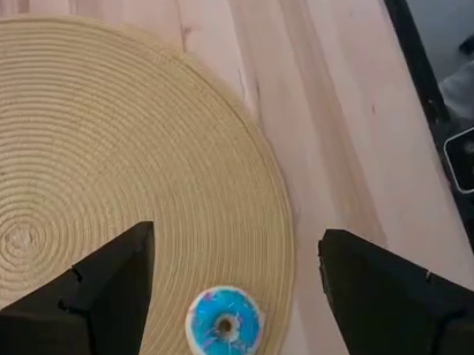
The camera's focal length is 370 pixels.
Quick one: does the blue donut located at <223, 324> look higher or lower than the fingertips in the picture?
lower
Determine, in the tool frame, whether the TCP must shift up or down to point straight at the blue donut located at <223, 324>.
down
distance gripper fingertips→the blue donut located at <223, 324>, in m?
0.147
